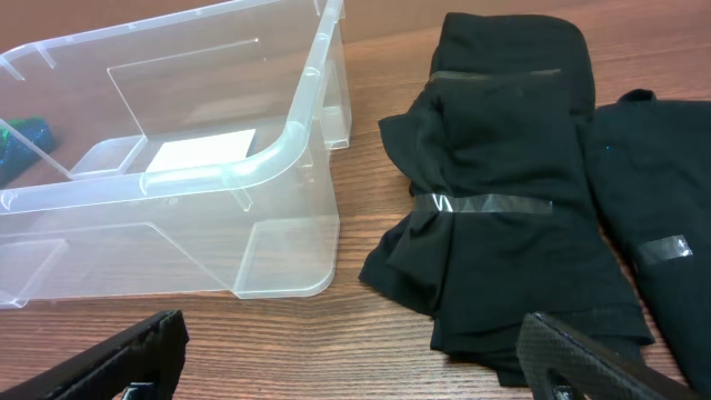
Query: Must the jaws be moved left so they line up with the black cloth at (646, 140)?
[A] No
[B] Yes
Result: [A] No
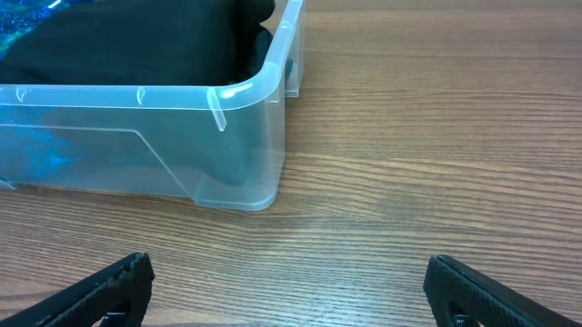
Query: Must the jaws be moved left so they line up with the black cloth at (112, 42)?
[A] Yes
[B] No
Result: [A] Yes
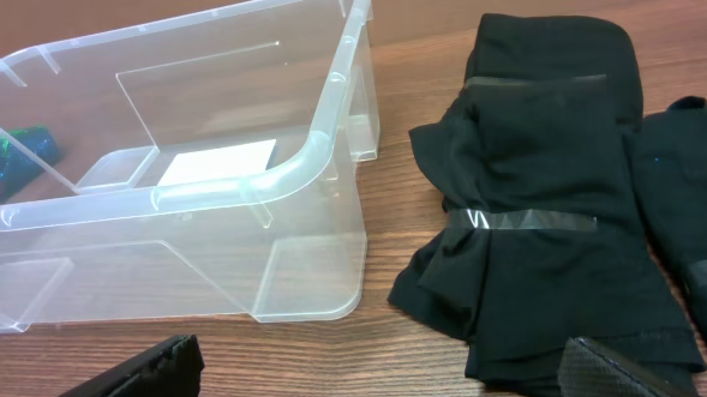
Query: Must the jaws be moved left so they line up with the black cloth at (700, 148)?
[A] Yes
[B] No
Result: [B] No
